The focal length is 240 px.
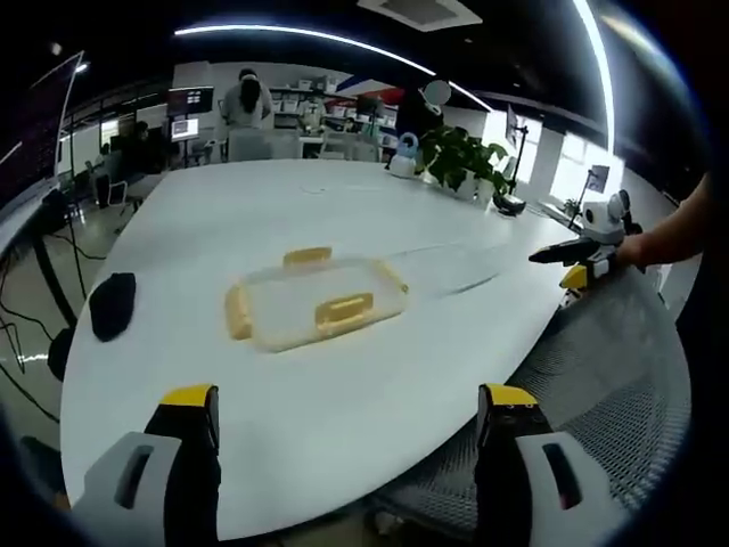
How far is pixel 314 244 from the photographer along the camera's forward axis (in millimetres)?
362

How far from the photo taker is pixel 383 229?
45.4cm

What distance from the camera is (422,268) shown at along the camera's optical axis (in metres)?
0.353

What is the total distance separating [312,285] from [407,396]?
163mm

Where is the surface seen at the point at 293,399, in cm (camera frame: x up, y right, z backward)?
(-9.2, -4.9, -16.0)

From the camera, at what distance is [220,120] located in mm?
1957

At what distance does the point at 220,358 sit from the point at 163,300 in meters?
0.117

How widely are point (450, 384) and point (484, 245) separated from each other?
40.2 cm

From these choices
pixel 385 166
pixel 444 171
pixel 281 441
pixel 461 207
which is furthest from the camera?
pixel 385 166

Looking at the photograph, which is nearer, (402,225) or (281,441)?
(281,441)

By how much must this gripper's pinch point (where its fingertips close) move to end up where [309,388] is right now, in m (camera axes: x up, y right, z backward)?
(-0.037, -0.036, -0.048)

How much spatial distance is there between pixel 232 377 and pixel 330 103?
20.593 feet

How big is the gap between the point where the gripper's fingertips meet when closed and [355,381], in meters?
0.070

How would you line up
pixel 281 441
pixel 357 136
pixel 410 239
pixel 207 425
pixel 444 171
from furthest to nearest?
pixel 357 136, pixel 444 171, pixel 410 239, pixel 281 441, pixel 207 425

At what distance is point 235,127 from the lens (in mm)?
1928

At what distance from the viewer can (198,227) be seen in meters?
0.357

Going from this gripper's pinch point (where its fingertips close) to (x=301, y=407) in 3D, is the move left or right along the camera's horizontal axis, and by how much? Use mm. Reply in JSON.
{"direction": "left", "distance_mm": 40}

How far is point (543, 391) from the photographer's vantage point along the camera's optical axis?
18.4 cm

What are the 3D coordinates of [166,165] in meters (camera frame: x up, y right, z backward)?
(1.603, -2.785, -2.388)

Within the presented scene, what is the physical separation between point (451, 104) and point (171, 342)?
24.439 feet

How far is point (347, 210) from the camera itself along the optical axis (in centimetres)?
51.2

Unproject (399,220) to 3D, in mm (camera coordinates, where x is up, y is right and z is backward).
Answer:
(121, 88, -511)

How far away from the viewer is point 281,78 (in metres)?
3.928

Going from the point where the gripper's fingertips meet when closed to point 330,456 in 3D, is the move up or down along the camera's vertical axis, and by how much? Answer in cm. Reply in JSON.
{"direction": "down", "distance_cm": 7.0}

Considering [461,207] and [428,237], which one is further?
[461,207]

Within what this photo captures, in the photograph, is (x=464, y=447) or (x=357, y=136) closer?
(x=464, y=447)

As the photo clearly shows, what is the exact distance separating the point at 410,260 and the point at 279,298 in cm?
20.8
